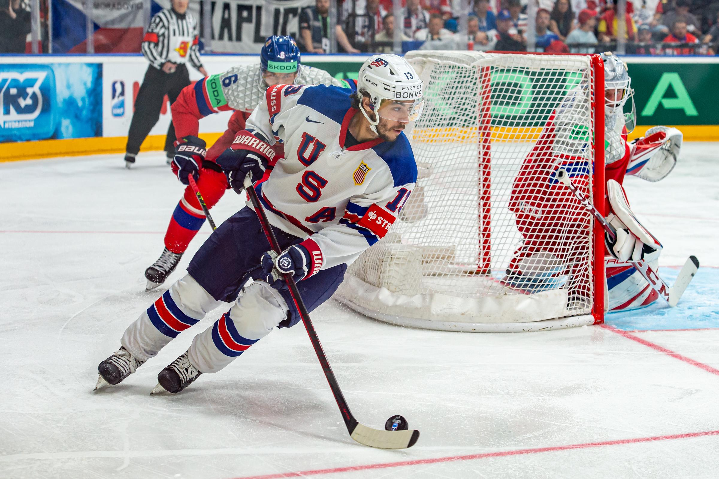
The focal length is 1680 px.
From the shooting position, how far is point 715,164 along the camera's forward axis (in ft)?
55.9

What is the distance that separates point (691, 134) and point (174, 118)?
13.3 m

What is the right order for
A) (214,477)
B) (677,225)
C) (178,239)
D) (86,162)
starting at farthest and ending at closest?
(86,162)
(677,225)
(178,239)
(214,477)

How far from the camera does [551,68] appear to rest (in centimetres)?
689

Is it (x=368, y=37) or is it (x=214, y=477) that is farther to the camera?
(x=368, y=37)

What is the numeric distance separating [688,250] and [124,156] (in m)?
8.75

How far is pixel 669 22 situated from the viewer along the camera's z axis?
796 inches

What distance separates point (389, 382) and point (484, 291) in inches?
68.8

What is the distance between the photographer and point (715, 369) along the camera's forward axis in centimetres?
595

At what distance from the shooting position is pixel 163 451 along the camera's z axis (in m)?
4.40

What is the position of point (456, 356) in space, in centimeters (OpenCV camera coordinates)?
(36, 43, 620)

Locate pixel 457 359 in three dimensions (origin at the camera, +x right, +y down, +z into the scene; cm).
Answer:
(36, 44, 612)

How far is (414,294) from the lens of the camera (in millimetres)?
7281

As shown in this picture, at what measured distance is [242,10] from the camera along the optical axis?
712 inches

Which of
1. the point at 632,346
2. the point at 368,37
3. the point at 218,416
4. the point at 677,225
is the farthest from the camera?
the point at 368,37

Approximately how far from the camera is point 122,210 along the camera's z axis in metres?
11.7

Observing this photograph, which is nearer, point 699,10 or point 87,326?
point 87,326

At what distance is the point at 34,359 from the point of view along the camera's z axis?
5863 mm

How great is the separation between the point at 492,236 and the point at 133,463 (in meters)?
4.76

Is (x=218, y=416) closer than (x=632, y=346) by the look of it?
Yes

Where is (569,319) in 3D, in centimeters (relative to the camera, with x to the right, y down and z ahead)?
(86, 33, 689)

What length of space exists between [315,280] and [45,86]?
10825mm

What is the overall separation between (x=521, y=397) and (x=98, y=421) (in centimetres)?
140
